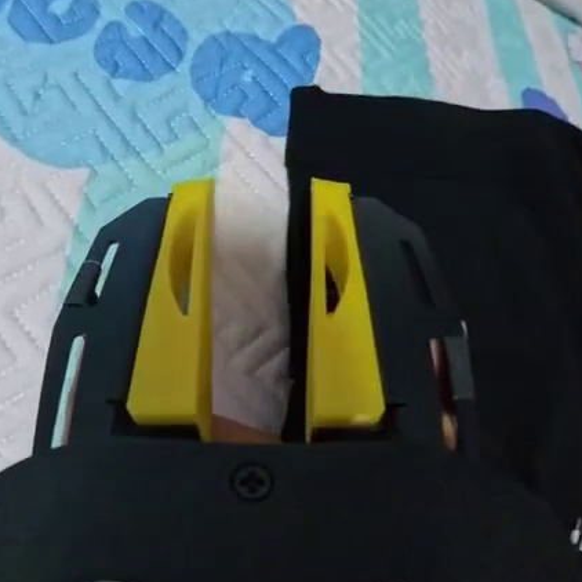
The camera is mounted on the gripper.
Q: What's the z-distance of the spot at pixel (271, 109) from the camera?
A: 22.0cm
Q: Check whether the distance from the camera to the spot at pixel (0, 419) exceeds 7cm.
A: Yes
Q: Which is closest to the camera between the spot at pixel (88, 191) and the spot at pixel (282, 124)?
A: The spot at pixel (88, 191)
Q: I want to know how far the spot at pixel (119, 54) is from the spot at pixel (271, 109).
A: 10.2cm
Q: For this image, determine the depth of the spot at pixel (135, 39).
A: 19.1cm
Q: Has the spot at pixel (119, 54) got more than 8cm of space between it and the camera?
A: Yes
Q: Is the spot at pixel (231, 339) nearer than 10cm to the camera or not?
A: No
